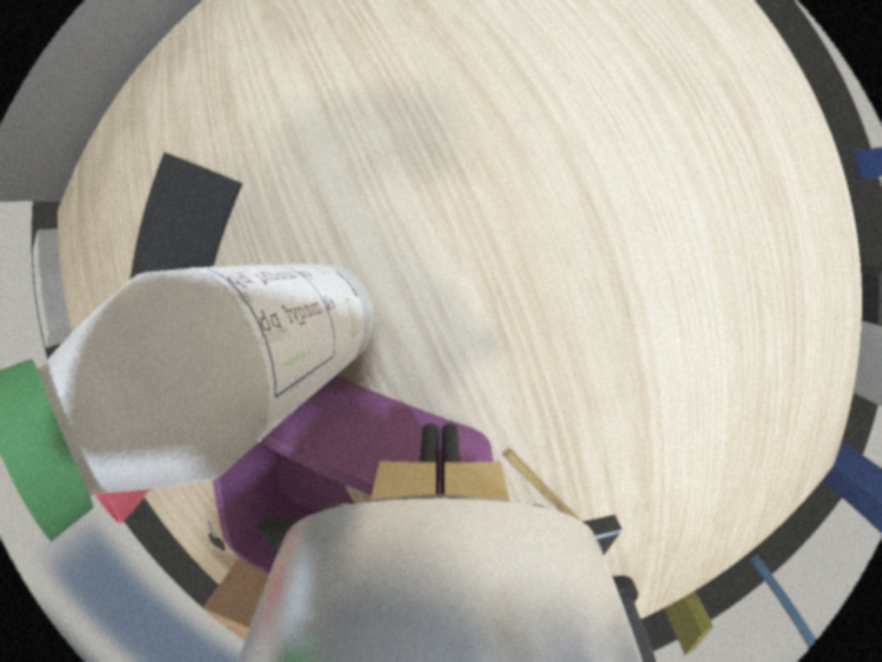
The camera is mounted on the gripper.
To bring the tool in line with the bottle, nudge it left.
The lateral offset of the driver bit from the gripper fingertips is 2.2 inches to the right.
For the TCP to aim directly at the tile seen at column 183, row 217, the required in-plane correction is 6.8 inches to the left and 3.6 inches up.
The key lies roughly 13.1 inches from the fingertips.
